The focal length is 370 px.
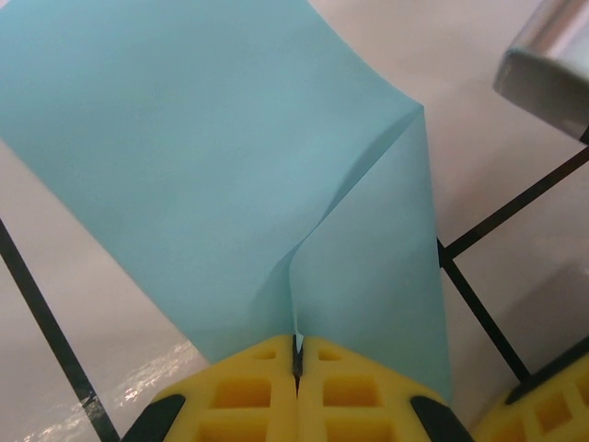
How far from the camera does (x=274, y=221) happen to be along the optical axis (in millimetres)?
103

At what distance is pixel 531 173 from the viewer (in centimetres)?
11.8

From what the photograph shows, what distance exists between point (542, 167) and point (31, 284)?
15.5 centimetres

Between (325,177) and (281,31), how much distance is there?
0.164 ft

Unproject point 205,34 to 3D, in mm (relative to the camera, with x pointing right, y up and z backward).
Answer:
(-27, 58, -112)

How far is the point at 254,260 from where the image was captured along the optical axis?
0.100 metres

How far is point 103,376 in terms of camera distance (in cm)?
9.0

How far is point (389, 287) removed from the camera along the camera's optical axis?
0.339ft

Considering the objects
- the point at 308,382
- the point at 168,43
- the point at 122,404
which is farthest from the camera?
the point at 168,43

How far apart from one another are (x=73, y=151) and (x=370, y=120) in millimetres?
87

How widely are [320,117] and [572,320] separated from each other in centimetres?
9.8

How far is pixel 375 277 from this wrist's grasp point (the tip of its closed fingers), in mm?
31

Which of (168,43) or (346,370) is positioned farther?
(168,43)

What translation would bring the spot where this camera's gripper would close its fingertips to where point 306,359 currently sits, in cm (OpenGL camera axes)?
(0.2, 0.5, 1.6)

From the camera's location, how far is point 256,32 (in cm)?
11.4

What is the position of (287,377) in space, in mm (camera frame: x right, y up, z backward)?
(-1, -30, -70)

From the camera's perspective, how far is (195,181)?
102 mm

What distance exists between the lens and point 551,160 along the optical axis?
0.120 meters

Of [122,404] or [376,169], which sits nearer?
[122,404]

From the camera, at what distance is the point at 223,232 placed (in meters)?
0.101

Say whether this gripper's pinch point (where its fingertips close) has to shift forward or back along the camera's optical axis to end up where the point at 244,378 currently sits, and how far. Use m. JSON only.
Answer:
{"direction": "back", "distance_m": 0.023}

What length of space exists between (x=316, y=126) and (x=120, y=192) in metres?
0.059

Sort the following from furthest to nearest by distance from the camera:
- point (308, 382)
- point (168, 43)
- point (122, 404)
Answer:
point (168, 43), point (122, 404), point (308, 382)

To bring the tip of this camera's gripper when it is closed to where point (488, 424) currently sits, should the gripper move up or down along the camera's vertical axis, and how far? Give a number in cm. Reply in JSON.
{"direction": "down", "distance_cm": 1.8}

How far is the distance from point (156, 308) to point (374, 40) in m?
0.107

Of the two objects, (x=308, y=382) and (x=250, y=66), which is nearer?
(x=308, y=382)

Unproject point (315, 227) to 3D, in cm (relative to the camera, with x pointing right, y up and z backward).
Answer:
(0.6, -0.1, -10.4)
